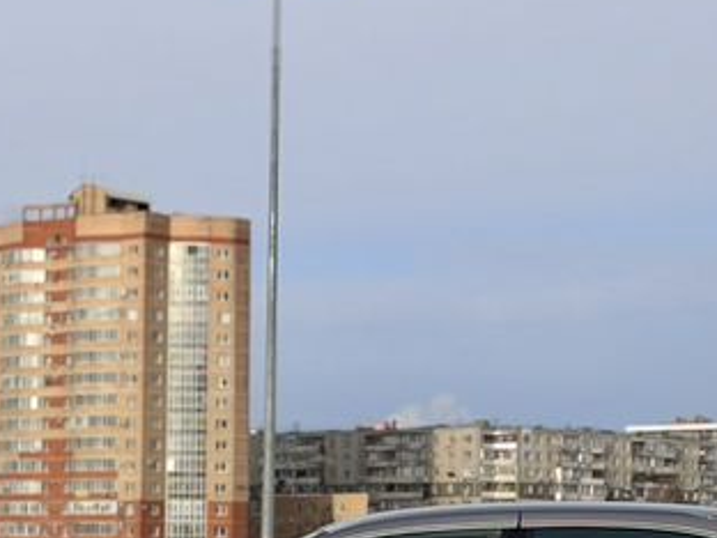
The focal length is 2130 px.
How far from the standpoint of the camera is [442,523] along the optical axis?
6684 millimetres

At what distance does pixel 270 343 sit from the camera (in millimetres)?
28563

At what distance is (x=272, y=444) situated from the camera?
28.7 m

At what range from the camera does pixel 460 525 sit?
262 inches

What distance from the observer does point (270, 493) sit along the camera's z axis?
27.6m

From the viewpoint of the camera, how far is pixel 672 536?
21.3 feet
